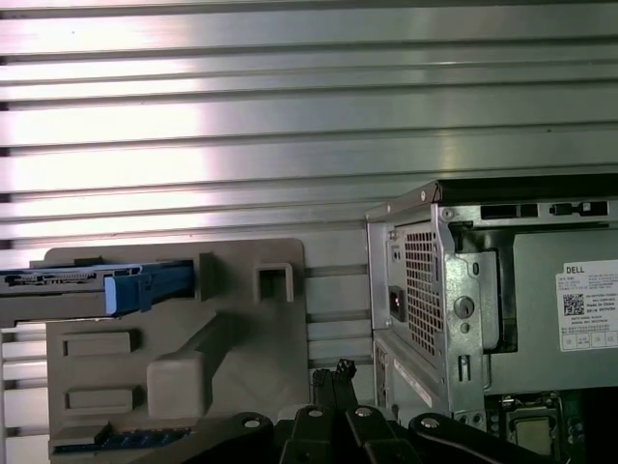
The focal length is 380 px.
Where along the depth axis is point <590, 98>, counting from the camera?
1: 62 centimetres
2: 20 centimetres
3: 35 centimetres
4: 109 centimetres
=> 3
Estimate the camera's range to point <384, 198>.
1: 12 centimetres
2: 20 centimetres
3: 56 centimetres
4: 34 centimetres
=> 4
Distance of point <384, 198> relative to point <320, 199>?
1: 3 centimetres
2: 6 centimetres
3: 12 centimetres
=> 2
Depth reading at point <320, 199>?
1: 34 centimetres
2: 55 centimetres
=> 1
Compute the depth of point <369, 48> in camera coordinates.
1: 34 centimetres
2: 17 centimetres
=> 1
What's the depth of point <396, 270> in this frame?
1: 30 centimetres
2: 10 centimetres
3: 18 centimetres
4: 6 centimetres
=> 1
